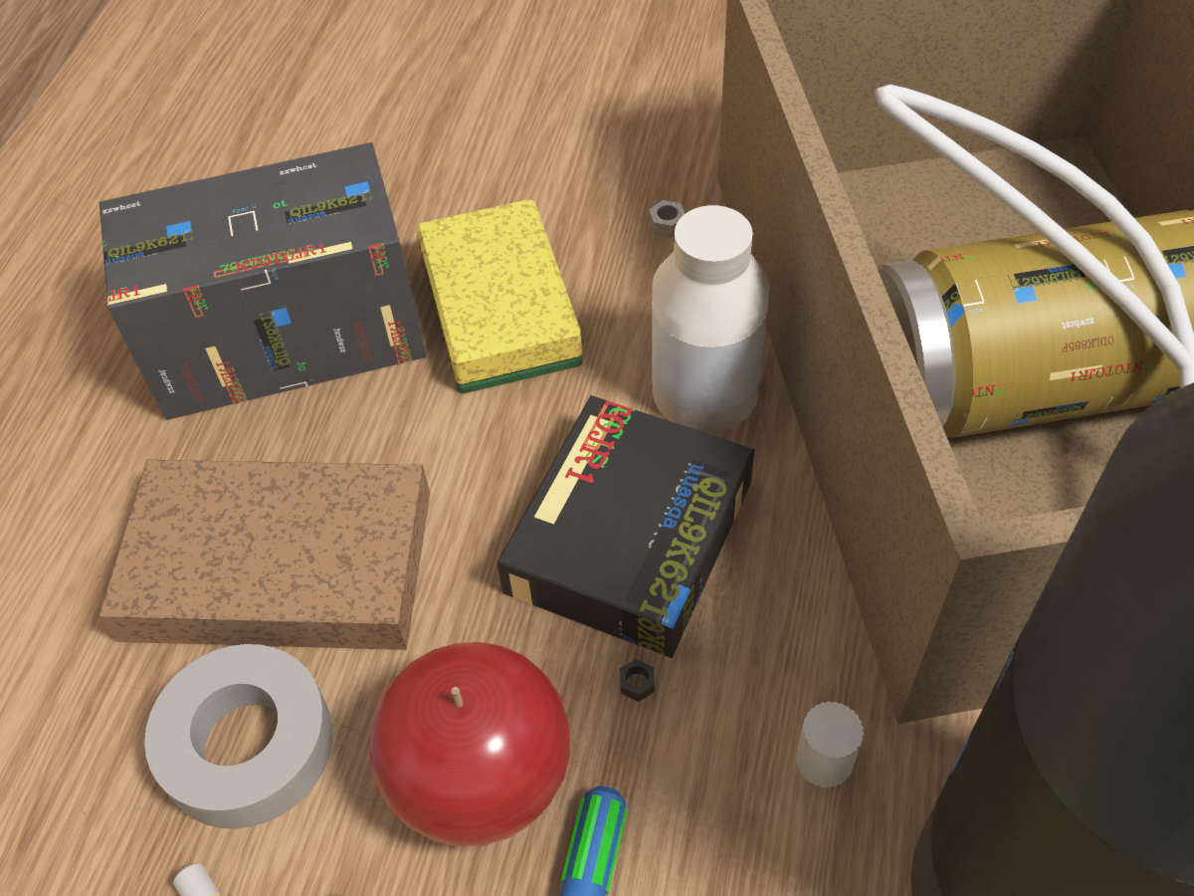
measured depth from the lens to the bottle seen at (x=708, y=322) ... 50.0 centimetres
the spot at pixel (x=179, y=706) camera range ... 47.0 centimetres
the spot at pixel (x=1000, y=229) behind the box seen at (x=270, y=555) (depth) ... 11.6 centimetres
